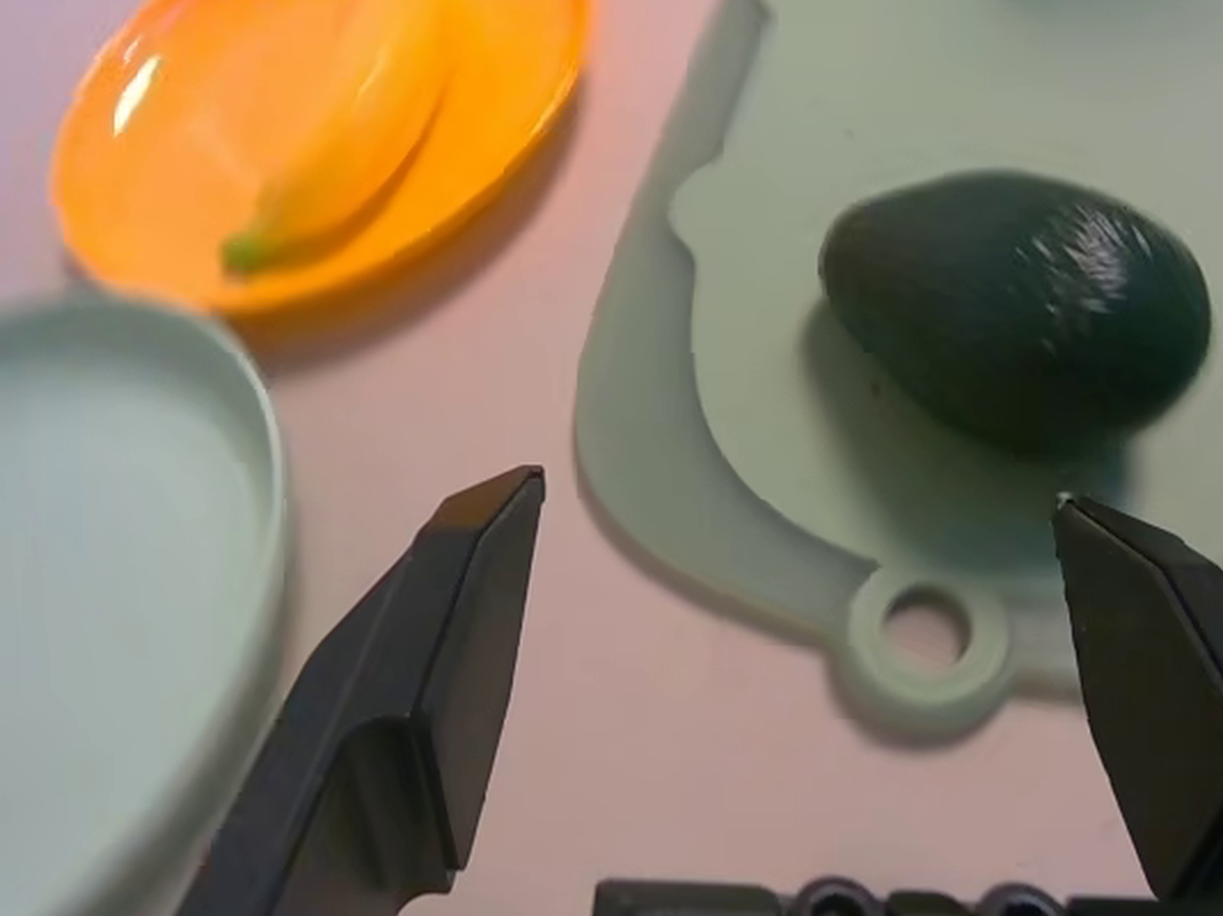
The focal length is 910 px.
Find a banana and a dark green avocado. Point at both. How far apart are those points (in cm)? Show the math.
Banana: pixel (390, 74), depth ≈ 28.5 cm
Dark green avocado: pixel (1031, 308), depth ≈ 16.3 cm
Offset across the image ≈ 18.8 cm
Depth offset = 28.5 − 16.3 = 12.2 cm
Distance = √(offset across the image² + depth offset²) = √(18.8² + 12.2²) = 22.4 cm
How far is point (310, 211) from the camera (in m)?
0.28
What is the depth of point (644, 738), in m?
0.20
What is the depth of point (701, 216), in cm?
26.1
